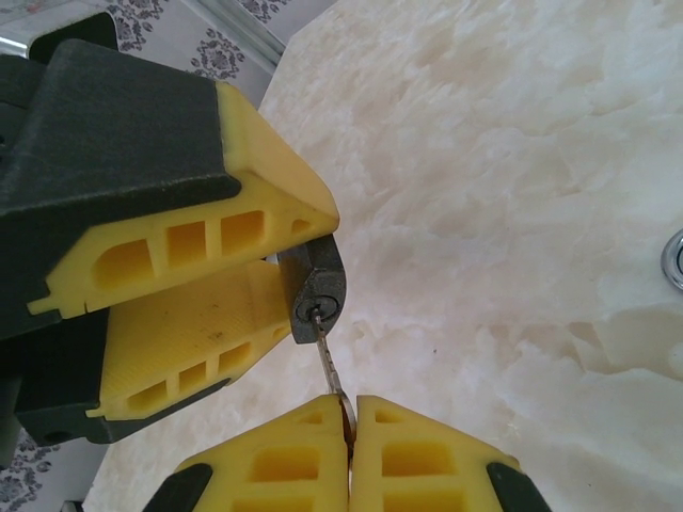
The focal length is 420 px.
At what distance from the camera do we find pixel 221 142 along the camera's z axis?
0.076m

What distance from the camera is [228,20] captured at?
2.181ft

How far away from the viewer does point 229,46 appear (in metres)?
0.684

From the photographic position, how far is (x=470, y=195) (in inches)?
9.75

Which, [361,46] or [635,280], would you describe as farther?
[361,46]

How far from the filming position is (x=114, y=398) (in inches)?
3.84

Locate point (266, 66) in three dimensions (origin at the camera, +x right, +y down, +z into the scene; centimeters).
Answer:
(-13.0, -33.5, 72.1)

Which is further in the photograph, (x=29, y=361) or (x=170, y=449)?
(x=170, y=449)

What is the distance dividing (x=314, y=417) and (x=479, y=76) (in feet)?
0.912

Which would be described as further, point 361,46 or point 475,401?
point 361,46

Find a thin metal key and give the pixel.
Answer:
(332,371)

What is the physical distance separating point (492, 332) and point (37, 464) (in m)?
0.588

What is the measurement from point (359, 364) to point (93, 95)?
0.212 meters

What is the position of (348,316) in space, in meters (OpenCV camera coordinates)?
(0.004, 0.037, 0.282)

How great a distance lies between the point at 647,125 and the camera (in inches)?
7.38

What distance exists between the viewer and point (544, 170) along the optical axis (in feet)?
0.712

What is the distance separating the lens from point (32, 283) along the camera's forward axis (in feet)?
0.205

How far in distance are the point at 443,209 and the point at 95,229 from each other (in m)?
0.222
